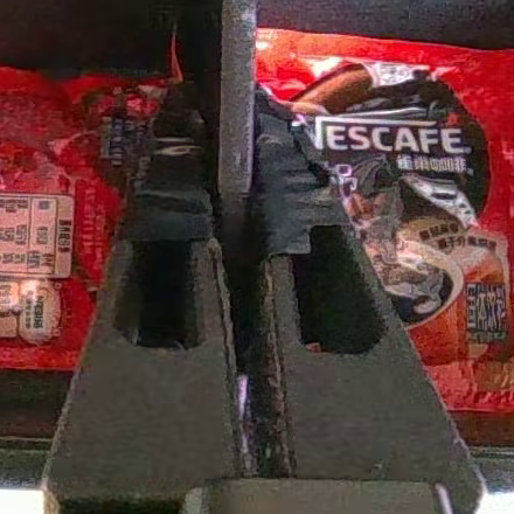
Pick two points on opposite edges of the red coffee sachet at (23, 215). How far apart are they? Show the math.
Real span ≈ 7.4 cm
Edge pixels: (8, 367), (39, 73)
Span in the image = √((39 − 8)² + (367 − 73)²) = 296 px
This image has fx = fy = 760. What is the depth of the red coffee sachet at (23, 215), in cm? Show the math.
Distance from the camera = focal length × real span / span in the image = 760 × 7.4 / 296 = 19.0 cm
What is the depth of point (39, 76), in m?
0.198
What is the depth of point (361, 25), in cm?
18.7
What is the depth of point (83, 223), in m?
0.189
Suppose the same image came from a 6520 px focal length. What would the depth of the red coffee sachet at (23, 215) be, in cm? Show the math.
Distance from the camera = focal length × real span / span in the image = 6520 × 7.4 / 296 = 163.0 cm
